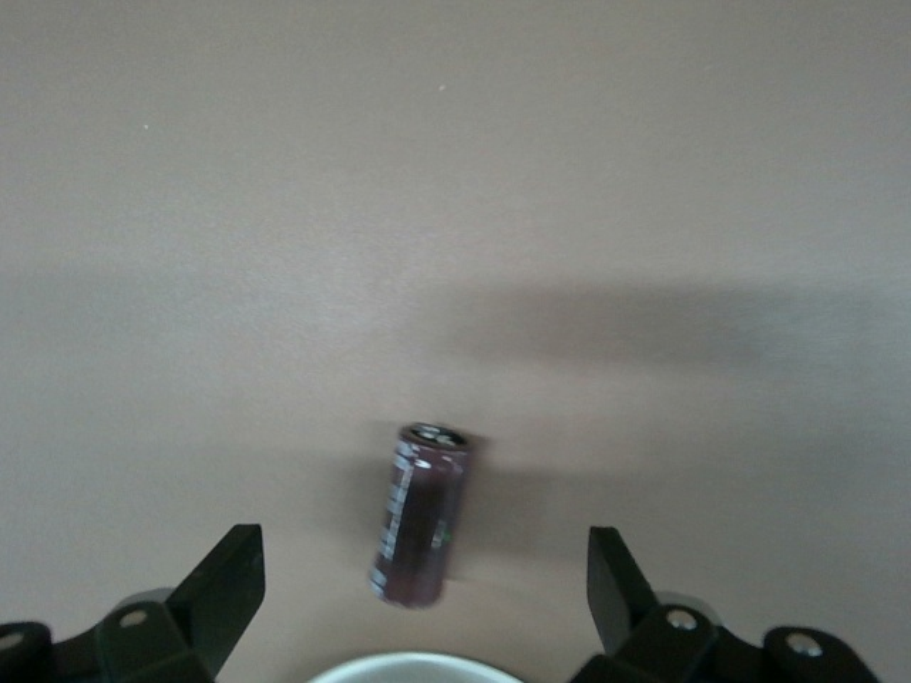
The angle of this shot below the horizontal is 83°.
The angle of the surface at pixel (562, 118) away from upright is 90°.
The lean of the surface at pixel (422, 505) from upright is 80°.
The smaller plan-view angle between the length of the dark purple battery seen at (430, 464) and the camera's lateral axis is 77°.
